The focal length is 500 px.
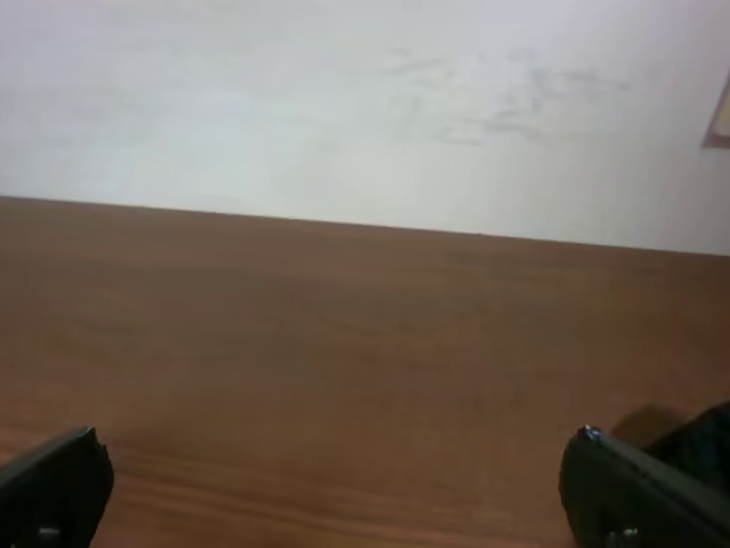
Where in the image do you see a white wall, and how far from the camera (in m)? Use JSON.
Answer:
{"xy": [307, 107], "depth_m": 0.563}

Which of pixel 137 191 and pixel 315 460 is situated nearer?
pixel 315 460

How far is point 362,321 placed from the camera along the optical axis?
440 millimetres

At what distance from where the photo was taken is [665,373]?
409mm

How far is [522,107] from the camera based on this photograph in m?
0.550

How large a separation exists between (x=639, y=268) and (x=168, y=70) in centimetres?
58.3

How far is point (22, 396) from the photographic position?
1.081 ft

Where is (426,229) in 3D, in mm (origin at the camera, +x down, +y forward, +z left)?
(-56, 626, -76)

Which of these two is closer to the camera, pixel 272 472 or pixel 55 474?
pixel 55 474

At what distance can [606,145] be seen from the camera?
56.4cm

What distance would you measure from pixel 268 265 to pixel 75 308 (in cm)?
18.7

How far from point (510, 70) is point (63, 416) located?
52.0 centimetres

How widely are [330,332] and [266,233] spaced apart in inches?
8.33

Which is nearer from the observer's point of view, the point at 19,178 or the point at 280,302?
the point at 280,302

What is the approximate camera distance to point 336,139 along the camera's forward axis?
1.896 ft

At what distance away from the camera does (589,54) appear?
1.710 ft

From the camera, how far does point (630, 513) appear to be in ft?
0.256

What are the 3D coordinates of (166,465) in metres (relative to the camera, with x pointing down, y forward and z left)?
(0.116, 0.291, 0.121)
